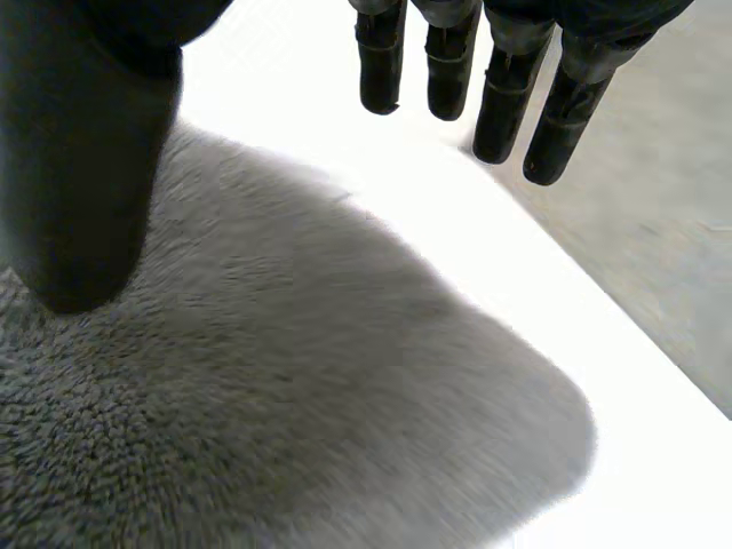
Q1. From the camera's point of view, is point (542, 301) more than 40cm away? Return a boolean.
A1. True

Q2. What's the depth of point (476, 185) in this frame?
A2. 70.9cm.

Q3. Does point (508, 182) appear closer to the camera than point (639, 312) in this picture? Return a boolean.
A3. False

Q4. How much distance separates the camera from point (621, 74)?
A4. 65.6cm.

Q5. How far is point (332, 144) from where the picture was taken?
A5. 54.4cm.

